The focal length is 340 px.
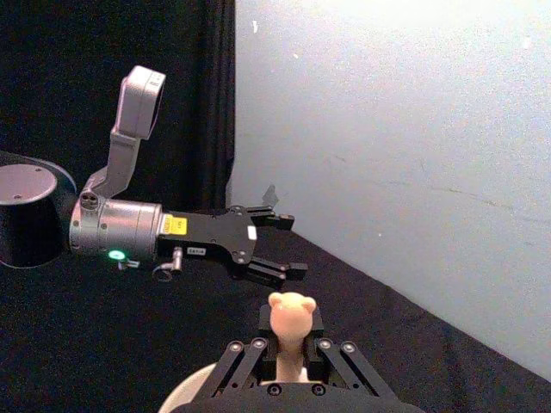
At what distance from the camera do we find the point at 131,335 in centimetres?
38.0

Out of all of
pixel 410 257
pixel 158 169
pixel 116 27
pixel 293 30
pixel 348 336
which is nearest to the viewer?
pixel 348 336

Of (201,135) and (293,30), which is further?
(201,135)

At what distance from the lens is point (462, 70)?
43.1 cm

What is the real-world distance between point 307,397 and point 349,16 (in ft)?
2.047

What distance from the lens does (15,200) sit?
270 millimetres

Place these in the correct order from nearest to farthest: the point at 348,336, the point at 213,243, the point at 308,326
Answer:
the point at 308,326, the point at 213,243, the point at 348,336

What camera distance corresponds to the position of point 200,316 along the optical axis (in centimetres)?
42.8

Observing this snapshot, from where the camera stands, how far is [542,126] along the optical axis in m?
0.367

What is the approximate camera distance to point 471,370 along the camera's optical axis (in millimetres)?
377

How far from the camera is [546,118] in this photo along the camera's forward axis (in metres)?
0.364

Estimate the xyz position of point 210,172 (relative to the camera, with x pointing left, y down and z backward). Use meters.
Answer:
(0.174, -0.094, -0.938)

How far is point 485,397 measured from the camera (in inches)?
13.48

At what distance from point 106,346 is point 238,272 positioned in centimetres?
17.4

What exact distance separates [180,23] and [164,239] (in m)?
0.726

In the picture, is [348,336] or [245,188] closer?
[348,336]

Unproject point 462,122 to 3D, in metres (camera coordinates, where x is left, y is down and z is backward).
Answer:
(-0.245, -0.109, -0.436)

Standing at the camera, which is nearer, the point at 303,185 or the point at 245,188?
the point at 303,185

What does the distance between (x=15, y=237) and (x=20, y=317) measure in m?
0.170

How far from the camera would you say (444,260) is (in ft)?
1.549

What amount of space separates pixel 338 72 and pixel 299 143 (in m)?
0.166

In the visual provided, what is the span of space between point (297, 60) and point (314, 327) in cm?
65.9

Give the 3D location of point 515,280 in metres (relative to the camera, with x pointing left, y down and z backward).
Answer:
(-0.289, 0.089, -0.401)
